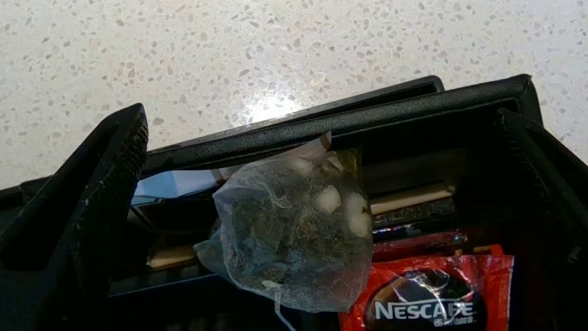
At what distance from the camera does the tea bag near (290, 243) appear, in mm? Roughly is fine. Write numbers in words. One hundred thirty-three millimetres
The point at (232, 95) from the black organizer box near (475, 104), distance, in mm? Roughly is fine. Write numbers in words. One hundred thirty-six millimetres
Which one is farther, camera-wise: the black organizer box near (475, 104) or the point at (280, 18)? The point at (280, 18)
The point at (456, 73) is how far from the camera, in mm? Roughly is fine. Write numbers in words. Two hundred fifty-six millimetres
Which one is farther, camera-wise: the point at (433, 114) or the point at (268, 104)? The point at (268, 104)
What's the z-distance of the point at (142, 4) from the camera, in mm? Roughly is fine. Write numbers in words. Two hundred fifty-six millimetres
How far away does the point at (292, 74) sit from the point where this was shot, in mm? Roughly is fine. Write numbers in words. Two hundred fifty-three millimetres
In three-dimensional space, how far apart are the tea bag near (290, 243) and the point at (280, 18), in mm? Roughly is fine. Write numbers in words. One hundred fifty-nine millimetres
